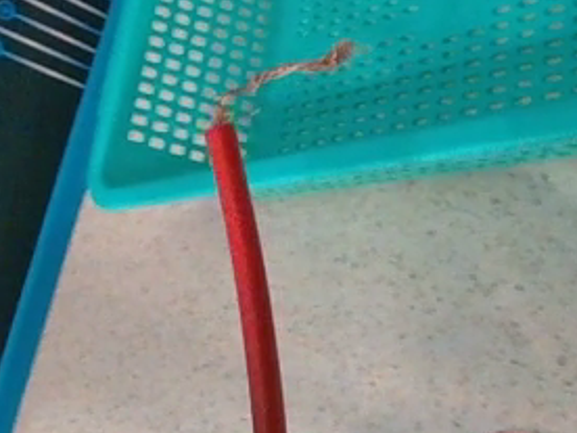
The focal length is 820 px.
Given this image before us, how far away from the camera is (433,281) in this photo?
40.9 centimetres

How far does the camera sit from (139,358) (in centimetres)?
57.1

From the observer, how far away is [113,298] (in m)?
0.616

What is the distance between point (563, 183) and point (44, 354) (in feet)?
1.495

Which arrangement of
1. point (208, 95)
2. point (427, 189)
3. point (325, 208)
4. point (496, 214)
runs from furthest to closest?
point (208, 95)
point (325, 208)
point (427, 189)
point (496, 214)

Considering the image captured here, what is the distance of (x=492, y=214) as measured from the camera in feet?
1.292

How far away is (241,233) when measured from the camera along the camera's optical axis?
0.081 m

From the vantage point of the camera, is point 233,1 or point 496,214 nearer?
point 496,214

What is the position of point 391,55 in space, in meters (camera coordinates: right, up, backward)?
(0.059, 0.093, -0.469)

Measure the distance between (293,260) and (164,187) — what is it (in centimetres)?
10.5

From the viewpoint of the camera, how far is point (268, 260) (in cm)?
50.2

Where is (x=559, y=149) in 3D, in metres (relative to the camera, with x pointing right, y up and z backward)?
(0.118, 0.029, -0.360)

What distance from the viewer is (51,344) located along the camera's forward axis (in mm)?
665

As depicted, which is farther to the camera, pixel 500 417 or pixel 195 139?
pixel 195 139

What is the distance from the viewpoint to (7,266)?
0.739 m

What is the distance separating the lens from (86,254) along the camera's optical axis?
66.6 centimetres

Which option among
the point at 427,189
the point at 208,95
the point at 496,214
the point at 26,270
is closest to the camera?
the point at 496,214

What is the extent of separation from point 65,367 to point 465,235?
1.200 feet

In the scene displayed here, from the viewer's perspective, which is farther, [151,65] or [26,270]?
[26,270]

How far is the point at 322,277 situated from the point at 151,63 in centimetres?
16.7

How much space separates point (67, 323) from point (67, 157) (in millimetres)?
179

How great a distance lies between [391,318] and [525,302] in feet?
0.249

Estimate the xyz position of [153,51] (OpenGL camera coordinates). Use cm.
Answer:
(-8.3, 10.2, -49.8)
